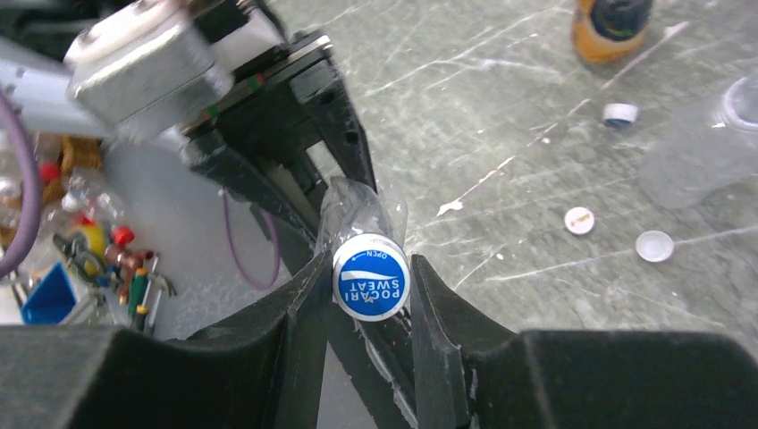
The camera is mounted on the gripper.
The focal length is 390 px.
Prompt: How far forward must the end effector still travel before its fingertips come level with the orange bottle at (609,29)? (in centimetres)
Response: The orange bottle at (609,29): 27.1 cm.

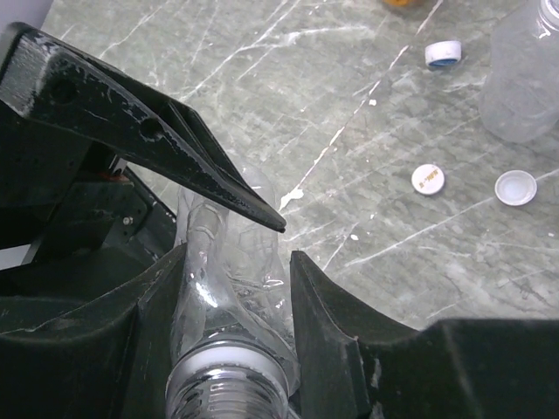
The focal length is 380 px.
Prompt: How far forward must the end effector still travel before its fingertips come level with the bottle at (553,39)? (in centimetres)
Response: The bottle at (553,39): 9.9 cm.

